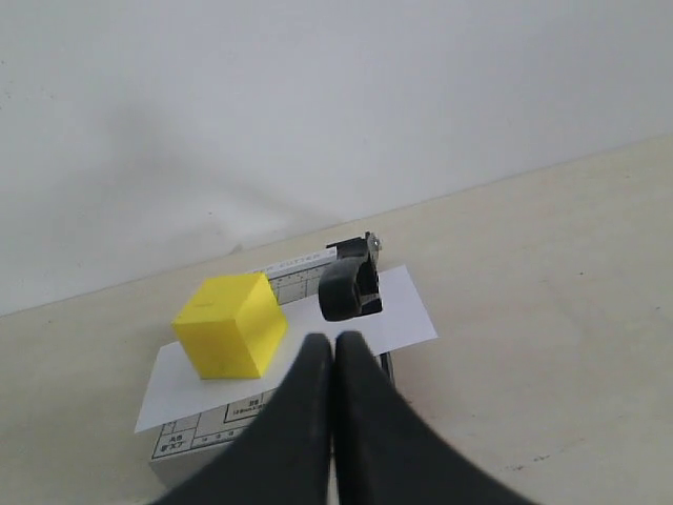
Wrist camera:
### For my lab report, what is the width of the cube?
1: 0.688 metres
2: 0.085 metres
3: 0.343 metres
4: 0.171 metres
2

